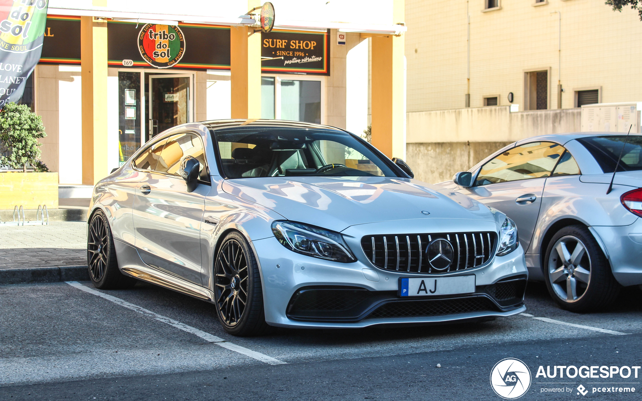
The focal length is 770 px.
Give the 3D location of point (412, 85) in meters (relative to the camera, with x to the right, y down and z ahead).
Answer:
(4.20, -5.28, 35.34)

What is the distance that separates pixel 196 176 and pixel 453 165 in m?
22.6

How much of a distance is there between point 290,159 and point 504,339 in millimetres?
2097

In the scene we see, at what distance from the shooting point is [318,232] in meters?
4.66

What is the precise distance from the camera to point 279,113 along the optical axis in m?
19.0

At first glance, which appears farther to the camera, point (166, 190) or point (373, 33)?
point (373, 33)

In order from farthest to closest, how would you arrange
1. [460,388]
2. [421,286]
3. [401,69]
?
[401,69], [421,286], [460,388]

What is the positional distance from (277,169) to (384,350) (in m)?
1.73

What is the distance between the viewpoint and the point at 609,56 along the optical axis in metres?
27.9

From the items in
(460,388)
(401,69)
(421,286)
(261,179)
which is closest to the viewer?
(460,388)

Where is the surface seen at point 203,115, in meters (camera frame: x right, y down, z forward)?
(-2.78, -2.02, 18.19)

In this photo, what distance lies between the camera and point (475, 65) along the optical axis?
32906 millimetres

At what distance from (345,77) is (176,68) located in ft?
13.9

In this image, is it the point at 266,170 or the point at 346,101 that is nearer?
the point at 266,170

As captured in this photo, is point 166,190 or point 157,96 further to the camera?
point 157,96

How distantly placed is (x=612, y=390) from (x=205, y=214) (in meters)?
2.91

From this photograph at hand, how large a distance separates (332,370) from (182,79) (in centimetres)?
1474

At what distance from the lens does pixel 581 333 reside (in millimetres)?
5191

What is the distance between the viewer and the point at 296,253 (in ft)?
15.2

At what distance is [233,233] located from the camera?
16.5 feet

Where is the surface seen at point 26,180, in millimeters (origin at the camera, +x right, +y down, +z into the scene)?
(-4746, -326, 12383)

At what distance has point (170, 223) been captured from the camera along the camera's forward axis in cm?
587

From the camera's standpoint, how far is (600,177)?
5.95m
